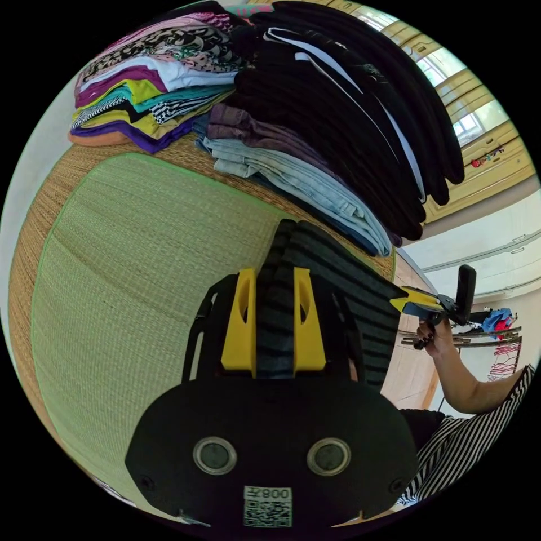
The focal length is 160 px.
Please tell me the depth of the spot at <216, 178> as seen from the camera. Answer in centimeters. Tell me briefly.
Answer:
It's roughly 23.6 centimeters from the lens.
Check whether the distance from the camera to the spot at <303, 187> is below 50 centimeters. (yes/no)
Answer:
yes
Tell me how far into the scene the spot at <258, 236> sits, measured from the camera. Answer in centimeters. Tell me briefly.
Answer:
Somewhere near 24.5 centimeters.
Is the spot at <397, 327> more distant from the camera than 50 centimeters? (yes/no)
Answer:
no
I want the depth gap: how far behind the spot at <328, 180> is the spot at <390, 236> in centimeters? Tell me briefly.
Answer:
8.0 centimeters, approximately.
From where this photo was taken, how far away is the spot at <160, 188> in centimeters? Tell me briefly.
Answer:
20.1 centimeters or so.
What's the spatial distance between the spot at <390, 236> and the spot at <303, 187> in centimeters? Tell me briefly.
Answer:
Looks like 22.9 centimeters.
